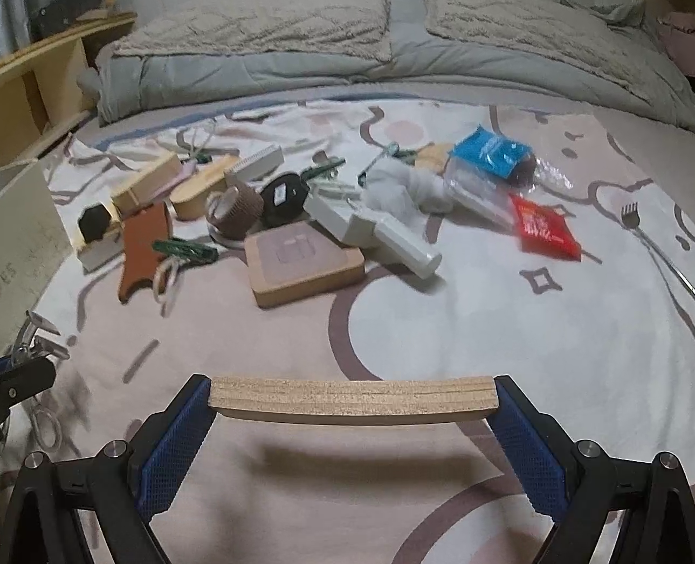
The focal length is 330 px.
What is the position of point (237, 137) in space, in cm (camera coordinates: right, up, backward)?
(-14.0, 18.4, -37.8)

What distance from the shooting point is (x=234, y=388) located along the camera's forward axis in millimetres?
104

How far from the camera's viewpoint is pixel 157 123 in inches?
21.73

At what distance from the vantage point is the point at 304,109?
385 millimetres

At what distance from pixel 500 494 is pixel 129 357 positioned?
223 millimetres

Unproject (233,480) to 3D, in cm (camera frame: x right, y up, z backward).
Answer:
(-5.2, -9.0, -12.5)

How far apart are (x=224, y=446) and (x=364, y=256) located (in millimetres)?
151

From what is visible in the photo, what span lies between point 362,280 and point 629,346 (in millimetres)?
190

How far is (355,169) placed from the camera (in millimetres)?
317

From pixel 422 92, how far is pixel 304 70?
10.10 inches

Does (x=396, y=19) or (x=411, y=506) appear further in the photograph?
(x=396, y=19)

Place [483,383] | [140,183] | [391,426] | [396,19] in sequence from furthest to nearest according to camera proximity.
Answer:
[396,19]
[140,183]
[391,426]
[483,383]

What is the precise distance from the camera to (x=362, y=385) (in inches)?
4.09

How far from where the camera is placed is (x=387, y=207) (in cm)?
23.3

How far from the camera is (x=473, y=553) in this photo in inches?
3.85

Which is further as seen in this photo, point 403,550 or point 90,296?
point 90,296

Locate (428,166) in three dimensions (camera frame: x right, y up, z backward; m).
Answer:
(0.075, 0.109, -0.292)

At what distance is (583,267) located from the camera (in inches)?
8.23

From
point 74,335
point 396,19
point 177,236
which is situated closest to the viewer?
point 74,335

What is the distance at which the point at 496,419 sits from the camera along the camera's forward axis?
0.320ft

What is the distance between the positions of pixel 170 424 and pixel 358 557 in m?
0.094

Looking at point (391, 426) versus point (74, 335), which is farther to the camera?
point (74, 335)

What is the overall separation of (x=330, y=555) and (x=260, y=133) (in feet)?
1.359
